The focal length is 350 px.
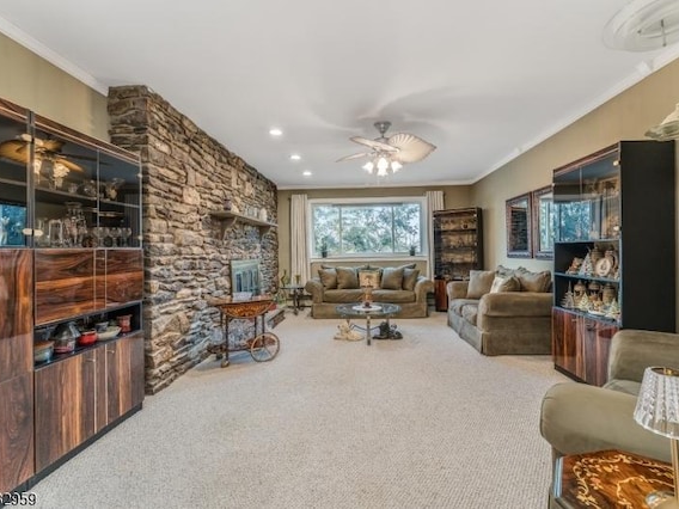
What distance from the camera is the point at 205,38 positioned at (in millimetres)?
2370

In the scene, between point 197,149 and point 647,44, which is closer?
point 647,44

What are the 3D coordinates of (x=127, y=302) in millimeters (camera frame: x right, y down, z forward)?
(-1566, 357, 2690)

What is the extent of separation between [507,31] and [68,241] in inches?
126

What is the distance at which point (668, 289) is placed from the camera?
97.6 inches

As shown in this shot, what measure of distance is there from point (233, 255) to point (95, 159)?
2.58 metres

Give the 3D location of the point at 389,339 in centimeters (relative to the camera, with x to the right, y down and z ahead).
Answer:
(68, 115, 474)

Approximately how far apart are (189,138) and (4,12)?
1729mm

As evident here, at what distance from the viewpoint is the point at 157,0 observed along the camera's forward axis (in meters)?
2.01

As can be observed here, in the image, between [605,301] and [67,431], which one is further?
[605,301]

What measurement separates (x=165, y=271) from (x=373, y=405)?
2.18 metres

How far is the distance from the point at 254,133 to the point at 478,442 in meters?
3.82

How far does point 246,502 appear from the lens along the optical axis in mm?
1756

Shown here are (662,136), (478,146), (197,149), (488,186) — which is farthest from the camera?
(488,186)

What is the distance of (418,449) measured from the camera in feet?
7.03

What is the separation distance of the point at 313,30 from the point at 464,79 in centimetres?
134

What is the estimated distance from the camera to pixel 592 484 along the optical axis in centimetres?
99

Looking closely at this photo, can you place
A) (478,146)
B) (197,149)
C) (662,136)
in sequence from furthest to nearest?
(478,146) → (197,149) → (662,136)

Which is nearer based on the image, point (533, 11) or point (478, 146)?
point (533, 11)

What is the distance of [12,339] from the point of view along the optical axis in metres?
1.86

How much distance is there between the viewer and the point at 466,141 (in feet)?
15.0

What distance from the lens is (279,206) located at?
303 inches

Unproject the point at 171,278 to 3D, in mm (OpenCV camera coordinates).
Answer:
(-1570, 228, 3392)
